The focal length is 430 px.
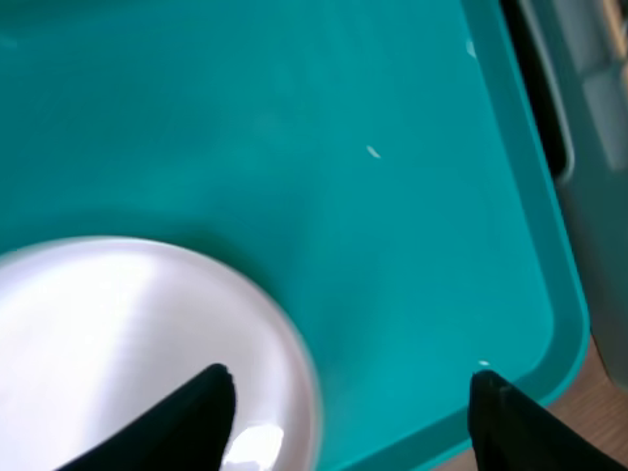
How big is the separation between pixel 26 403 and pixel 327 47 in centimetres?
22.3

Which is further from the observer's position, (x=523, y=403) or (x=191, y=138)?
(x=191, y=138)

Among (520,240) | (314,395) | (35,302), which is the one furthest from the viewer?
(520,240)

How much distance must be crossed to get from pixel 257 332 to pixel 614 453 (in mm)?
252

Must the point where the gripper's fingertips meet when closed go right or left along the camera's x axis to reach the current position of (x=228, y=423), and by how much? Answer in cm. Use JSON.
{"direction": "left", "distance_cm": 2.7}

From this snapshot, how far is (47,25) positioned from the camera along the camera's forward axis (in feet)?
0.667

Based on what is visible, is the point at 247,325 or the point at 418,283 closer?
the point at 247,325

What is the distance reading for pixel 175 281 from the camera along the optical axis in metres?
0.208

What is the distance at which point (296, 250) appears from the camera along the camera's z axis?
0.740 ft

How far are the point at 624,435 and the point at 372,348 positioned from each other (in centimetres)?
19.1

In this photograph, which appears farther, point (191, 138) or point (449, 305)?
point (449, 305)

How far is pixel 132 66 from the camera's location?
0.209 metres

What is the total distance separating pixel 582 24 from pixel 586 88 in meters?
0.030

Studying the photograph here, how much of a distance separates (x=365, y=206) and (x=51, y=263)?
5.83 inches

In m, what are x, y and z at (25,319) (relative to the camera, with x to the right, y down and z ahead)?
(-0.127, 0.037, 0.199)

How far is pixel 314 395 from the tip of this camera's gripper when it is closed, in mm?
136

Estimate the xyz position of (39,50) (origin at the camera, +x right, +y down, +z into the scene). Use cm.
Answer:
(-12.4, -8.4, 20.4)

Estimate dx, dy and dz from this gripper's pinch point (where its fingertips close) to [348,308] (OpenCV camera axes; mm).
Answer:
(11, 6, 137)

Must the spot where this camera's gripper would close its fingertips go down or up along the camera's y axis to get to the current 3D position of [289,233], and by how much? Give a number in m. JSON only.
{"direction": "up", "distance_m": 0.035}

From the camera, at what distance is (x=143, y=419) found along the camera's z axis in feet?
0.230

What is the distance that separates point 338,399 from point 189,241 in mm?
117

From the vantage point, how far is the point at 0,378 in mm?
201

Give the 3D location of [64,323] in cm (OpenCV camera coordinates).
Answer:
(-11.2, 4.0, 20.2)

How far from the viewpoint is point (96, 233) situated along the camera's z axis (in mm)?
211

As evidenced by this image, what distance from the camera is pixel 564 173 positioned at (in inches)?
9.17

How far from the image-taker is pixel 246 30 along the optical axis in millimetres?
216

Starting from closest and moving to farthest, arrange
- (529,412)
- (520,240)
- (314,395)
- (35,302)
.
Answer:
(529,412), (35,302), (314,395), (520,240)
